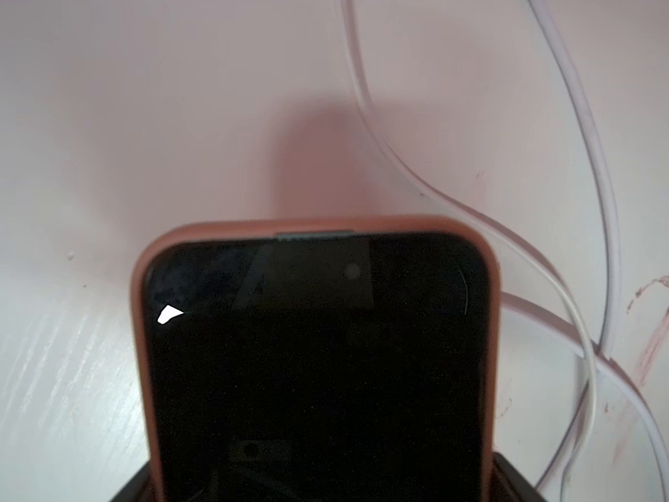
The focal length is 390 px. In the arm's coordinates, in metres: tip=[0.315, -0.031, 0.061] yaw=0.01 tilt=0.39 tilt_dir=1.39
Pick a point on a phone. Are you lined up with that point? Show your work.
Phone: at (314, 331)
Where the gripper would land: (325, 472)
Offset right in the picture ≈ -0.004 m
Offset up in the picture ≈ 0.037 m
Picture right, in the arm's axes = (cos(yaw), sin(yaw)) = (cos(0.01), sin(0.01)) = (1.000, 0.010)
Picture up, in the arm's axes = (-sin(yaw), cos(yaw)) = (-0.010, 1.000)
Move = offset right × picture right + offset up × picture up = -0.004 × (1.000, 0.010) + 0.037 × (-0.010, 1.000) = (-0.004, 0.037) m
New position = tip + move = (0.315, -0.031) + (-0.004, 0.037) = (0.311, 0.006) m
Length of the move = √((-0.004)² + 0.037²) = 0.037 m
Lined up (within 0.02 m)? 0.037 ≥ 0.02, so no
